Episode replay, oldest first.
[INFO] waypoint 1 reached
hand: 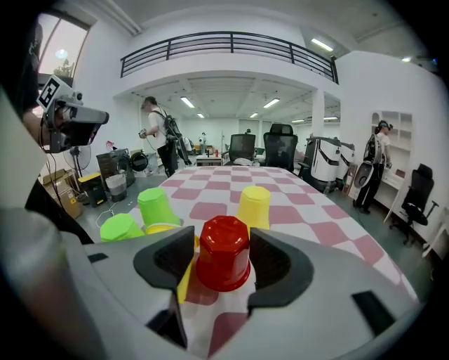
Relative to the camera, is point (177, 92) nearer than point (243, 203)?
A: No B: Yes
A
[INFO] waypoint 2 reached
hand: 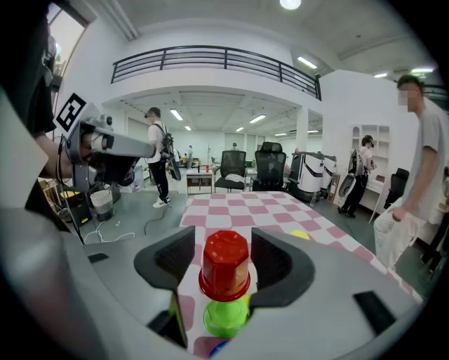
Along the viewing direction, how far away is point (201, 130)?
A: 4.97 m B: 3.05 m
A
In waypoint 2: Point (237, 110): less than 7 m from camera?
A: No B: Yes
B
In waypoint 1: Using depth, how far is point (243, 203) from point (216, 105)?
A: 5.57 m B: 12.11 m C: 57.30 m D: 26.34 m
A
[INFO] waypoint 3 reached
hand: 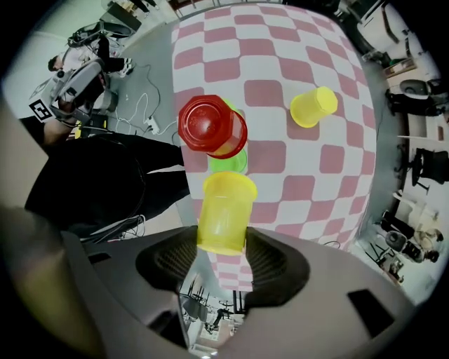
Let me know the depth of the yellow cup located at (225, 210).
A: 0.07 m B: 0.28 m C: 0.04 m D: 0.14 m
A
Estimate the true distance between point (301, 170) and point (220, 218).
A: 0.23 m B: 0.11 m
A
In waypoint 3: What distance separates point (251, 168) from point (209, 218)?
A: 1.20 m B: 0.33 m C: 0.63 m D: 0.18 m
D
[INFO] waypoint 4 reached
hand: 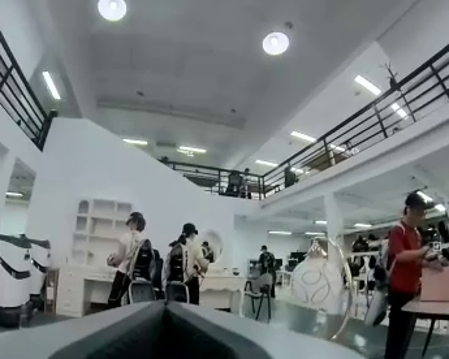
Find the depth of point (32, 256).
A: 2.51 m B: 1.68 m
B
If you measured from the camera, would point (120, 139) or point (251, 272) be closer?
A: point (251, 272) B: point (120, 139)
B
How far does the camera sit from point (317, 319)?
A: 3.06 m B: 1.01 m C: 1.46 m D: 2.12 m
A
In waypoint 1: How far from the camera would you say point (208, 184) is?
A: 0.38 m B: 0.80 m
A
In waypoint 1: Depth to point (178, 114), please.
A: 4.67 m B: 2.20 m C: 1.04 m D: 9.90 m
A
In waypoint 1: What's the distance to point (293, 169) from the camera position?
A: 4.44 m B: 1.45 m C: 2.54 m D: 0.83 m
B
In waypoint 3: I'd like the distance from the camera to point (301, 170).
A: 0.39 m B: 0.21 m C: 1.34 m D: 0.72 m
B
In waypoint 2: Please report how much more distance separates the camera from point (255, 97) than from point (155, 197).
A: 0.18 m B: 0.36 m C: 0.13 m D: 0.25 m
B
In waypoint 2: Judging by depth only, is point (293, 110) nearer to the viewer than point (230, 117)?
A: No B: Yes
B
